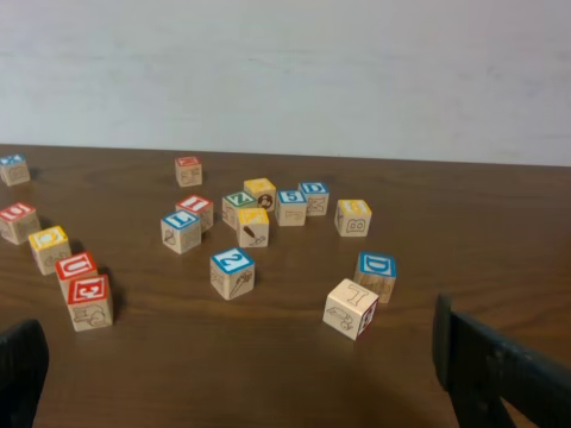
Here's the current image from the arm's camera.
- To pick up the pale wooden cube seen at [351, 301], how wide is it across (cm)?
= 4.0
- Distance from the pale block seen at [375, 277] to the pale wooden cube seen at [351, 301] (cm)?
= 4.3
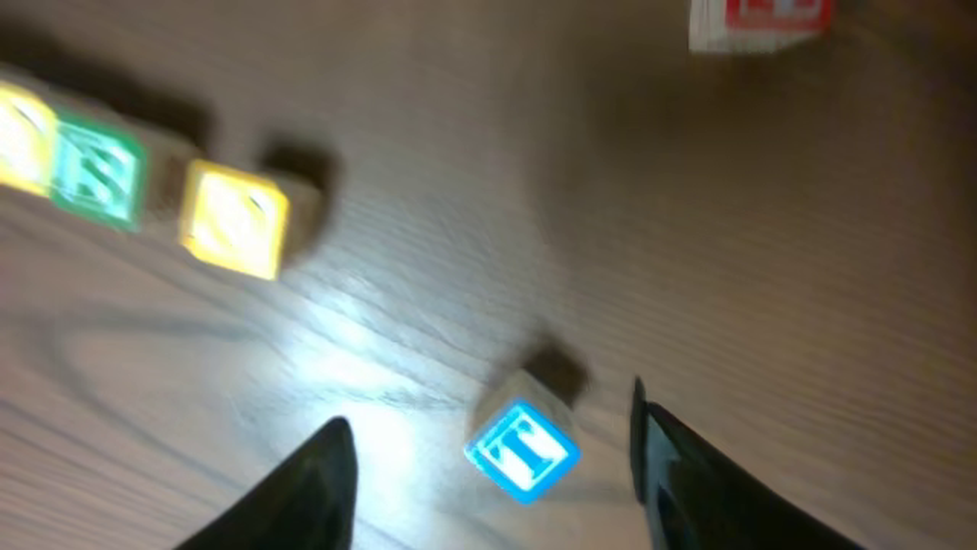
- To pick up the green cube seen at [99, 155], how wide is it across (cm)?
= 3.0
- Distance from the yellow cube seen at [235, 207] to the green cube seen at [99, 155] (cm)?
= 4.7
